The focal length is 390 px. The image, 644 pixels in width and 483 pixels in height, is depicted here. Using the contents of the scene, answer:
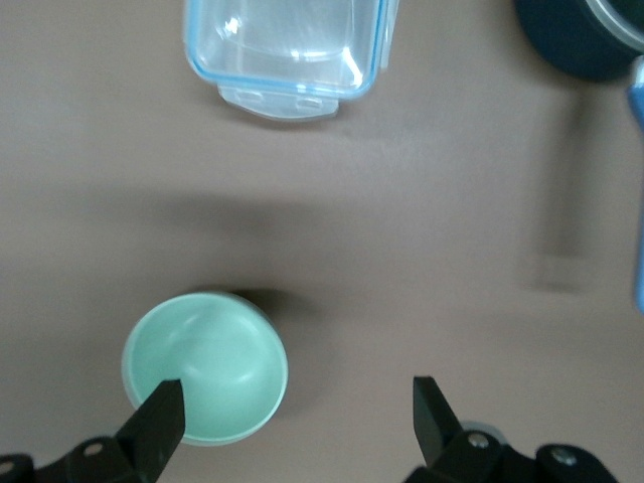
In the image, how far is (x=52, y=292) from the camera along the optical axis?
361 millimetres

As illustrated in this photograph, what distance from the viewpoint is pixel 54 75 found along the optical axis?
12.81 inches

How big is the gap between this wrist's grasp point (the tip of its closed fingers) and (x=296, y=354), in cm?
21.6

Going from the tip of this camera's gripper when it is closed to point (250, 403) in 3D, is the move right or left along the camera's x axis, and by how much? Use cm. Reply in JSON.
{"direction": "left", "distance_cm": 5.7}

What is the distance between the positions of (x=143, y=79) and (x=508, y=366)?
1.387 feet

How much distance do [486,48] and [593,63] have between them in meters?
0.08

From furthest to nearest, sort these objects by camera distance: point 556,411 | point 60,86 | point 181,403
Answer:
point 556,411, point 60,86, point 181,403

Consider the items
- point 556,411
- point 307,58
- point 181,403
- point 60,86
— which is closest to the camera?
point 181,403

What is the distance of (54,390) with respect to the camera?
379 mm

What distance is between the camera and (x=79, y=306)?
363 mm

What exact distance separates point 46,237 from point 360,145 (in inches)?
11.65

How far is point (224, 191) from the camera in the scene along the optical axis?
0.35 meters

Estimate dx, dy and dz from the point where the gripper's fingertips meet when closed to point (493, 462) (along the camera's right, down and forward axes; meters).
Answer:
(0.053, -0.005, -0.068)

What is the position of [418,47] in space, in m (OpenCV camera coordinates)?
(0.078, -0.163, 0.324)

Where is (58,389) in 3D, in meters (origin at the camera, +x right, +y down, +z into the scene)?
(-0.261, 0.144, 0.379)

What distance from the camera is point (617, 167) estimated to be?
1.123 feet

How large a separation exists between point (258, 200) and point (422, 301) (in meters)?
0.18

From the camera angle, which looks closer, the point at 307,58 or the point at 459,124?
the point at 307,58

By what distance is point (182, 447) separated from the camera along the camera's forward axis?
39.0 cm

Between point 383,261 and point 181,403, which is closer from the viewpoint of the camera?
point 181,403

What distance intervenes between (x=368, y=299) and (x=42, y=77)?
341 mm

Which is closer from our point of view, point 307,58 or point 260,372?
point 307,58

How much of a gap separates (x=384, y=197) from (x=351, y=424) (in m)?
0.23

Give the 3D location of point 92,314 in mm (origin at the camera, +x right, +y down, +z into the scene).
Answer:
(-220, 67, 365)

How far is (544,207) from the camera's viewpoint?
348 mm

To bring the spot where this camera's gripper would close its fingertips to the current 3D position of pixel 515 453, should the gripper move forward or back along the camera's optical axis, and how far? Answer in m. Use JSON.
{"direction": "back", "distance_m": 0.056}

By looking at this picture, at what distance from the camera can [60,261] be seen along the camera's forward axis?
355 millimetres
